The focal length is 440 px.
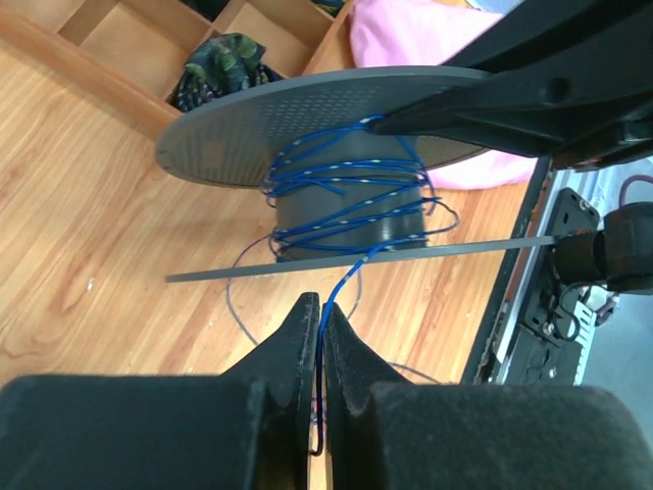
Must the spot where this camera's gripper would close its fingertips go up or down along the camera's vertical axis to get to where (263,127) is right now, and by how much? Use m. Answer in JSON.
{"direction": "up", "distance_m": 0.070}

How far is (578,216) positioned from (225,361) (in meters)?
0.476

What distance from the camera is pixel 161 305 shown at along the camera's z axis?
35.6 cm

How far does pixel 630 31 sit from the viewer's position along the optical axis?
0.122 metres

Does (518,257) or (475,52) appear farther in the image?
(518,257)

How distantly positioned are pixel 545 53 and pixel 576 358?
487 mm

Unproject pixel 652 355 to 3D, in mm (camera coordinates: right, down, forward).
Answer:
(442, 150, 595)

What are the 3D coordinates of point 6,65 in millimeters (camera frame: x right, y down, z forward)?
(-251, -140, 339)

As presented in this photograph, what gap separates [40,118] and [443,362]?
428 millimetres

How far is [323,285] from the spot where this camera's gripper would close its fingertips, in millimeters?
269

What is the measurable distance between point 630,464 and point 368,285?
1.334ft

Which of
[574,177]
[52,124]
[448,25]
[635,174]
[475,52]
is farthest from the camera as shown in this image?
[635,174]

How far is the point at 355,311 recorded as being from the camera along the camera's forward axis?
426 millimetres

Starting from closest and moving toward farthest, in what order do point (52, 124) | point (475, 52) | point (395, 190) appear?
1. point (475, 52)
2. point (395, 190)
3. point (52, 124)

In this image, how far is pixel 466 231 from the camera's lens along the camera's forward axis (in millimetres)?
500

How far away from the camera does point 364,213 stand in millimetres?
202

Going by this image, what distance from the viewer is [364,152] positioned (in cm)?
20.2

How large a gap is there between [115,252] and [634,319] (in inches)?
25.16

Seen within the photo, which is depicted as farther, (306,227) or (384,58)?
(384,58)

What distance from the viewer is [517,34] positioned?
15.2cm

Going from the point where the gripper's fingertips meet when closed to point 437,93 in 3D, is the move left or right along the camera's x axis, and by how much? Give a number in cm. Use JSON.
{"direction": "right", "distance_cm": 4.6}

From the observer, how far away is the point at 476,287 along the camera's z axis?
1.618ft

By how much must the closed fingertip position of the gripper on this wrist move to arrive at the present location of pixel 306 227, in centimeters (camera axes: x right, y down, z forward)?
(-0.7, -2.9, 6.1)

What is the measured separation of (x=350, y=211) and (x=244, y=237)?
0.686 ft

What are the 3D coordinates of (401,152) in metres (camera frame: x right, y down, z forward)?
(0.035, -0.043, 0.207)

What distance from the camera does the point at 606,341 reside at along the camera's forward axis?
0.562 m
